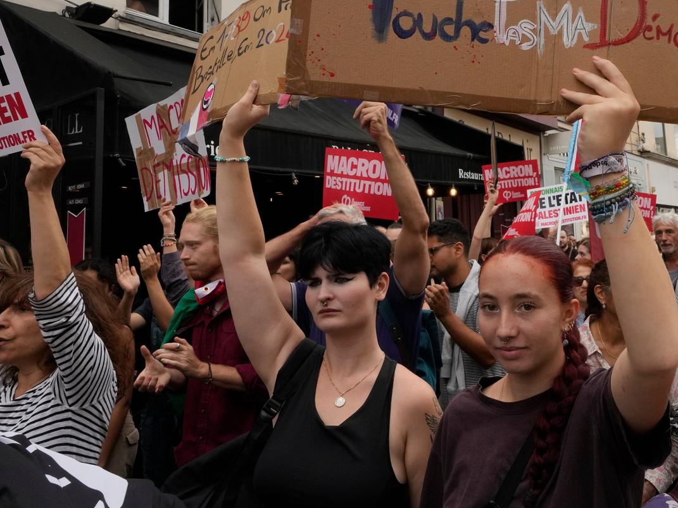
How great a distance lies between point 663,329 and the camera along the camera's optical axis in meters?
1.43

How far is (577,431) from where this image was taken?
5.41ft

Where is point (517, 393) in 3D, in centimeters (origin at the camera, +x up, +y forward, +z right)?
(-41, 190, 53)

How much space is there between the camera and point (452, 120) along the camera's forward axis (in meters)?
11.2

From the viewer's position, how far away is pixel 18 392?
2824 mm

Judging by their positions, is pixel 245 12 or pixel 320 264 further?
pixel 245 12

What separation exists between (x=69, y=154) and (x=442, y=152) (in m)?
5.07

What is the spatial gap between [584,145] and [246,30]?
188 cm

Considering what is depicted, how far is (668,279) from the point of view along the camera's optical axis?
58.1 inches

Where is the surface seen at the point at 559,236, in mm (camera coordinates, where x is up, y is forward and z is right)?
(183, 6827, 2374)

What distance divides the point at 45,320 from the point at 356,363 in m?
1.16

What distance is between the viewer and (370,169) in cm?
562

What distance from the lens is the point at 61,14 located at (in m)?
7.77

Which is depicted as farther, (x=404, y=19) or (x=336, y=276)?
(x=336, y=276)

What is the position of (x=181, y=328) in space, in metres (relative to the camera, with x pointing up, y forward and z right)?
(-0.39, 3.55, -0.83)

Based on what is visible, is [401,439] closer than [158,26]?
Yes

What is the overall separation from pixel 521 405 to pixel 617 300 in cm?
50

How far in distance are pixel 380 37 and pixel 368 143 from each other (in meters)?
6.46

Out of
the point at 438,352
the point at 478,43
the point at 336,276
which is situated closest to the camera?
the point at 478,43

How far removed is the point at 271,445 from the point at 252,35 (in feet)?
5.63

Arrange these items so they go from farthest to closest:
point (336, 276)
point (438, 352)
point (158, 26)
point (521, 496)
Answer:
point (158, 26)
point (438, 352)
point (336, 276)
point (521, 496)

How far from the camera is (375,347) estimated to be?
2.38 m

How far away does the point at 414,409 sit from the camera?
7.15 feet
